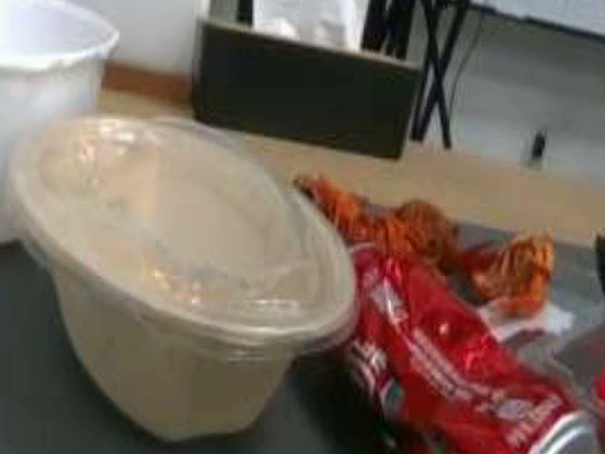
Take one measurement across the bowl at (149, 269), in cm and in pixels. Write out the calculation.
Physical span ≈ 12.8 cm
Endpoints: (71, 344), (259, 165)
Span in the image = sqrt((259 - 71)^2 + (344 - 165)^2) = 260 px
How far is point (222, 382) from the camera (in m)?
0.294
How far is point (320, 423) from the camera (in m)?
0.349
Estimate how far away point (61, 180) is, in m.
0.368
